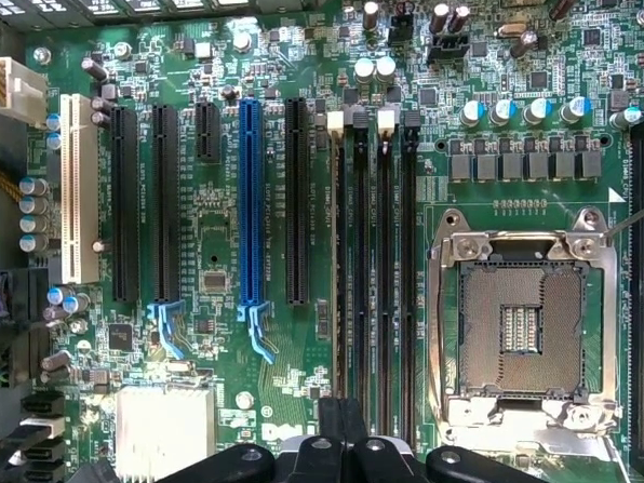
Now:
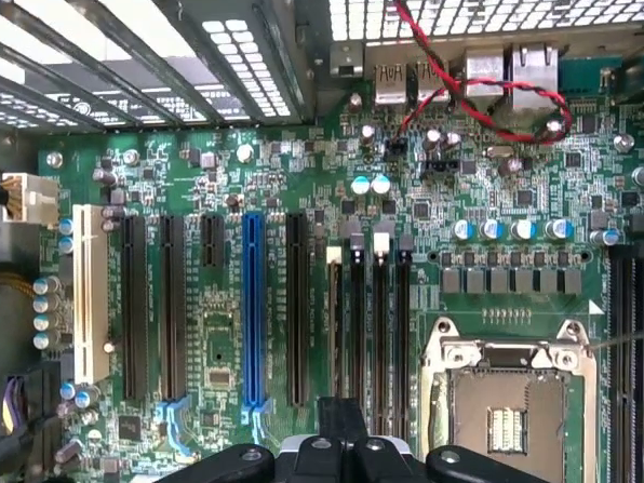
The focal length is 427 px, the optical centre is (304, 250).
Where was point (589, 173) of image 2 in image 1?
[609, 51]
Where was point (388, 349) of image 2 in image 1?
[393, 245]
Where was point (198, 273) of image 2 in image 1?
[192, 171]
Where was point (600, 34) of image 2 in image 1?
out of view
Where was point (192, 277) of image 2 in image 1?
[187, 174]
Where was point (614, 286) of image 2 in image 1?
[636, 169]
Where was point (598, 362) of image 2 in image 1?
[618, 254]
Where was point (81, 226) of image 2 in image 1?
[69, 116]
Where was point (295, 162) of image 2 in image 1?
[295, 50]
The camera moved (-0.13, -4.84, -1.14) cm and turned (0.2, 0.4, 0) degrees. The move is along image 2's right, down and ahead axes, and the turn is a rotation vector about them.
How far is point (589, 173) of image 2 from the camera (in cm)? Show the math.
Match in image 1: (609, 51)
Lens distortion: small
With the camera's turn undone = (609, 51) rotated by (-0.2, -0.4, 0) degrees = (604, 54)
Disparity in y = 54 - 173 = -119 px
Pixels from centre = 54 - 250 = -196 px
Depth = (focal length * move down - pixels from centre * move ahead) / disparity = (427 * (-4.84) - (-196) * (-1.14)) / (-119) = (-2066.68 - 223.44) / (-119) = -2290.12 / (-119) = 19.2 cm
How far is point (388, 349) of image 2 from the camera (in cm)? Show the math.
Match in image 1: (393, 245)
Lens distortion: small
With the camera's turn undone = (393, 245) rotated by (-0.2, -0.4, 0) degrees = (390, 246)
Disparity in y = 246 - 349 = -103 px
Pixels from centre = 246 - 250 = -4 px
Depth = (focal length * move down - pixels from centre * move ahead) / disparity = (427 * (-4.84) - (-4) * (-1.14)) / (-103) = (-2066.68 - 4.56) / (-103) = -2071.24 / (-103) = 20.1 cm
